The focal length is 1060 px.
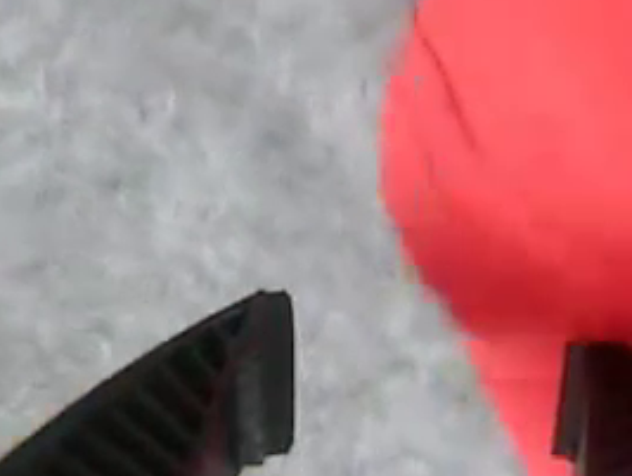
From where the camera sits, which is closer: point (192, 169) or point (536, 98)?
point (536, 98)

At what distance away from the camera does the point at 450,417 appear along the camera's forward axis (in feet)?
0.607

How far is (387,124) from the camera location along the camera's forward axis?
0.478 feet

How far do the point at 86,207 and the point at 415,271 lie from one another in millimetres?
51

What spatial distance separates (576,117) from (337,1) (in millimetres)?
34

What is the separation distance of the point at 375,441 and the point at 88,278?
0.058 meters

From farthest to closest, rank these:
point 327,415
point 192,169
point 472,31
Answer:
point 327,415 > point 192,169 > point 472,31

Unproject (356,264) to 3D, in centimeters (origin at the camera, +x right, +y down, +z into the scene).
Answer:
(0.6, 0.4, 16.4)

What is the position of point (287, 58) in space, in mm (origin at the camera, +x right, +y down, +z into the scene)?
(-4, -24, 141)

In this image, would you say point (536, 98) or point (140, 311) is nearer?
point (536, 98)

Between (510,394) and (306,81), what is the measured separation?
6.6 centimetres

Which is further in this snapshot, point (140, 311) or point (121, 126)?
point (140, 311)

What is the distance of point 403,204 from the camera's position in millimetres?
151

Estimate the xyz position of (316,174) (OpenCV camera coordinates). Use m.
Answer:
(0.000, -0.009, 0.153)

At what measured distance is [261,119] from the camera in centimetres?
14.8

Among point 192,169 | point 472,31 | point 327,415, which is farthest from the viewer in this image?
point 327,415

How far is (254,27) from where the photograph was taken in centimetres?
13.8

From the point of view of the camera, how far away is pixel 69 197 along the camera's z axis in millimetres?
162

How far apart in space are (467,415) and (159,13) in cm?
8.8

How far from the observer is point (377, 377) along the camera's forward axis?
181 mm

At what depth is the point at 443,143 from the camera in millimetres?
141

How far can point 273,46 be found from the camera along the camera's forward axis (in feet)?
0.460

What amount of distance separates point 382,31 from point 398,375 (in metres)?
0.066
